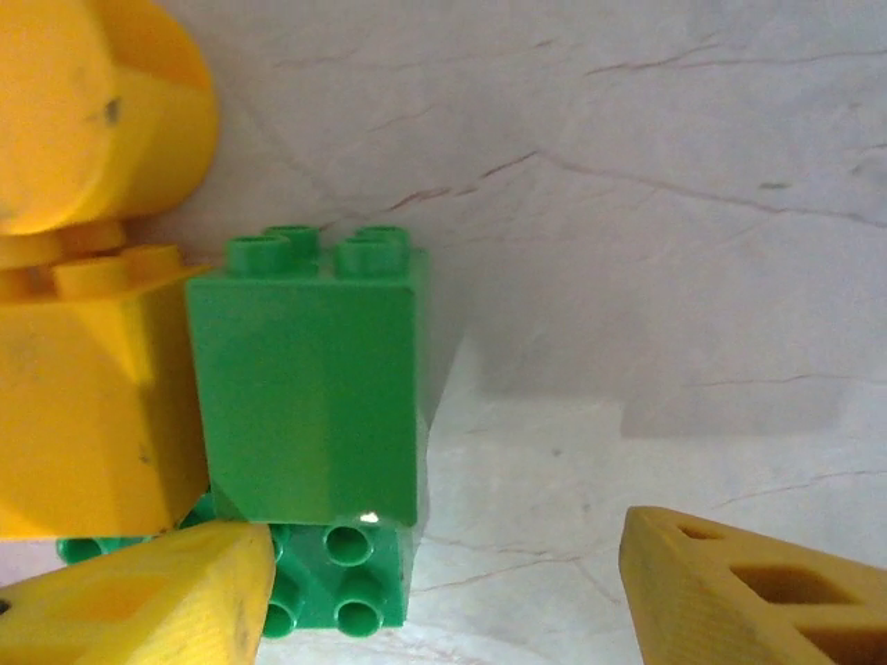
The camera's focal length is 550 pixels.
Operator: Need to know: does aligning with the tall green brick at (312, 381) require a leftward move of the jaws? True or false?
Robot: true
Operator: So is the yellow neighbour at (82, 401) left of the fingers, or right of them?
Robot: The answer is left.
